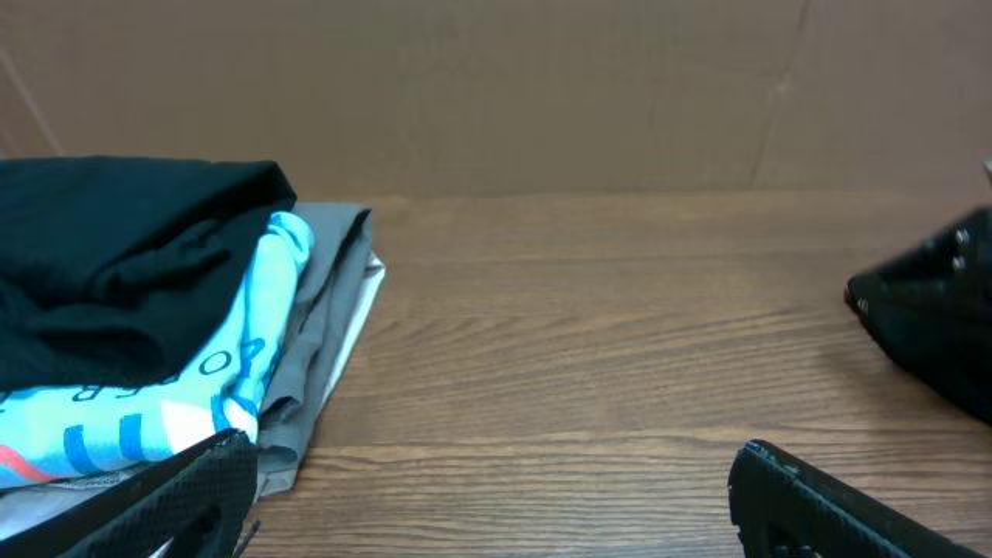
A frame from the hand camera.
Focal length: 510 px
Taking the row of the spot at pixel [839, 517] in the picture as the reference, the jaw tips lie above it.
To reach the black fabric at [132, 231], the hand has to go left.
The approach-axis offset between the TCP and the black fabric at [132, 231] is 18 cm.
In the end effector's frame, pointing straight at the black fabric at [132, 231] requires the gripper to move down.
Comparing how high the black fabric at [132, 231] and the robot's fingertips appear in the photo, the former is higher.
